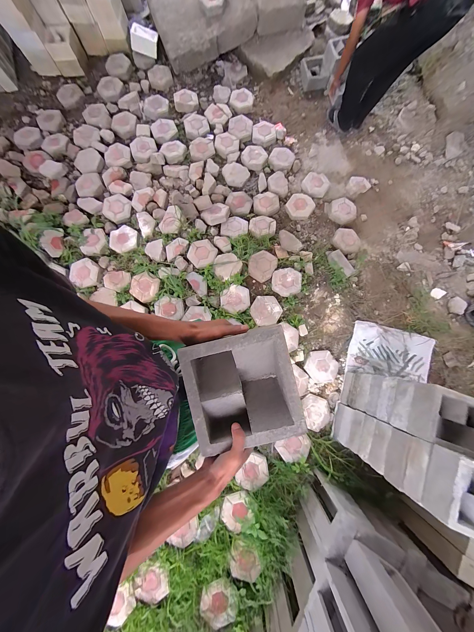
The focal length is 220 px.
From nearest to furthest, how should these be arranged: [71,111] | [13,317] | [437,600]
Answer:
[13,317], [437,600], [71,111]

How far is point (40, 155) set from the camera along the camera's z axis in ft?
5.409

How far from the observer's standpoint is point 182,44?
1.753 m

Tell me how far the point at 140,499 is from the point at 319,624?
118.4cm

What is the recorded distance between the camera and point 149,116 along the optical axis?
1787mm

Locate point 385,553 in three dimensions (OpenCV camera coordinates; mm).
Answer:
(611, 974, 902)

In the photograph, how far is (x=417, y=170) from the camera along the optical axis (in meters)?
1.788

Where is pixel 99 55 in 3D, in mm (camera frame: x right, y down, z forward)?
(-1099, -2090, 1764)

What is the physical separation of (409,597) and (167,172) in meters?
2.543

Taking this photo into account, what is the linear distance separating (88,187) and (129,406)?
1.946 meters

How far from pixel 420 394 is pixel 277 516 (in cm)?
96.4

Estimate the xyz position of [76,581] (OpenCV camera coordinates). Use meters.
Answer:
(-0.126, 0.209, 0.173)

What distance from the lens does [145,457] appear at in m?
0.279

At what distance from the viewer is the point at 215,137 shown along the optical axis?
176.5 cm

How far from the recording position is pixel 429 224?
5.583ft

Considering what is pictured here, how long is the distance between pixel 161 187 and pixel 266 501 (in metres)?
2.161

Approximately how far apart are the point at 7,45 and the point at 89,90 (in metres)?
0.499

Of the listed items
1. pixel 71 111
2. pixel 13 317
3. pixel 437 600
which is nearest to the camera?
pixel 13 317

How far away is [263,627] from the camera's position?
3.392 ft

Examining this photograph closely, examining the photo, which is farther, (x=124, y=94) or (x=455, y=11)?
(x=124, y=94)

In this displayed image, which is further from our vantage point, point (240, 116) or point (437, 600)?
point (240, 116)

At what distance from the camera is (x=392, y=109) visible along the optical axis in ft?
6.016

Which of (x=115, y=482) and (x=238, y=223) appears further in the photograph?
(x=238, y=223)
